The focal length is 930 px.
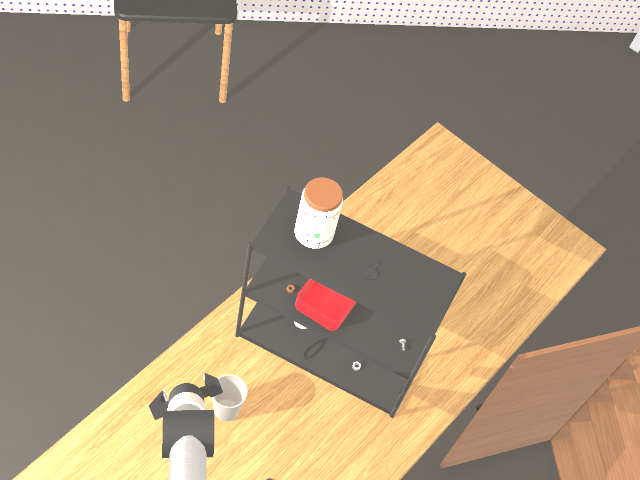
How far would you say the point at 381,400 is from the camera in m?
2.30

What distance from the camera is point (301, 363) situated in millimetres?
2321

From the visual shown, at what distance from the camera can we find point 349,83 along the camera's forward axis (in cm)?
390.4

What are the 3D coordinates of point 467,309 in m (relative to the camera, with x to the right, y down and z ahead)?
(0.396, 0.186, 2.498)

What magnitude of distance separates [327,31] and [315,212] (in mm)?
2306

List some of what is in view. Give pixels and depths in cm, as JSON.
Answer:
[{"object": "cup", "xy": [229, 397], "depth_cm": 224.8}]

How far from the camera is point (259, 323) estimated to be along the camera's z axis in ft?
7.76

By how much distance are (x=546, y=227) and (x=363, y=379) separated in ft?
2.50

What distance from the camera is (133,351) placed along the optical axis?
10.160 feet

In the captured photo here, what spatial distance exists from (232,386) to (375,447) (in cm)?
37.6

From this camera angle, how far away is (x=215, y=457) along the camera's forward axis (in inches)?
85.65

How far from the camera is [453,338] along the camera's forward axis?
8.015ft

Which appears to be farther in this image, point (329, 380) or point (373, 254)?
point (329, 380)

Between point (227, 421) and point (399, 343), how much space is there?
17.91 inches

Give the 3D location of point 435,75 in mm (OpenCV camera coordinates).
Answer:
(496, -707, 4001)

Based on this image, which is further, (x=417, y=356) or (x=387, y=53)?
(x=387, y=53)

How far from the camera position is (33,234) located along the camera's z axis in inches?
129.44

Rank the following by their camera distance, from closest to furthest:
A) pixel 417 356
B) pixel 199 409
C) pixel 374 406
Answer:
pixel 199 409
pixel 417 356
pixel 374 406
